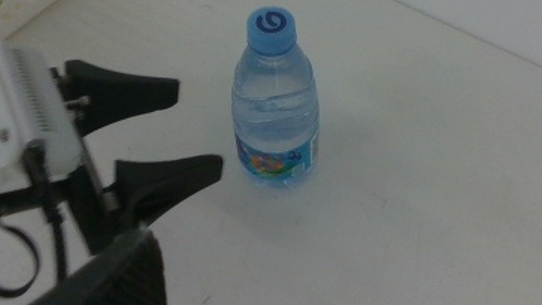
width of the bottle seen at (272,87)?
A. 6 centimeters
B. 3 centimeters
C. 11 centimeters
A.
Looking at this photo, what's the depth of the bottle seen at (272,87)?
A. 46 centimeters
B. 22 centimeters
A.
